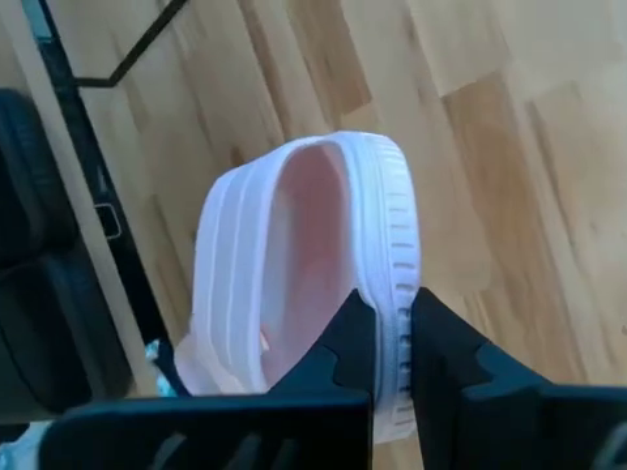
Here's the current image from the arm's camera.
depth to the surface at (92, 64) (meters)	0.530
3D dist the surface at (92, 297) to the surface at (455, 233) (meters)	0.211
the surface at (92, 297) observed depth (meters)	0.235
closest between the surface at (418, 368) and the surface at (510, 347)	surface at (418, 368)
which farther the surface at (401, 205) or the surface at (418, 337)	surface at (401, 205)
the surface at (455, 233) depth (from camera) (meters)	0.260
